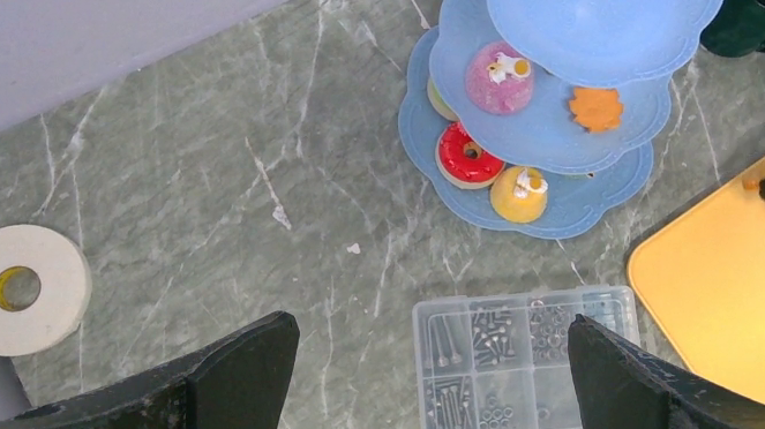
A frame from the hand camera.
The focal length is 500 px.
Q1. The pink cake would end up on which side, right or left, if the picture were turned through 360°?
A1. right

Q2. Would a rightward sideways sweep of the gripper, in the camera's view, be the direction that could clip the pink cake?
A2. yes

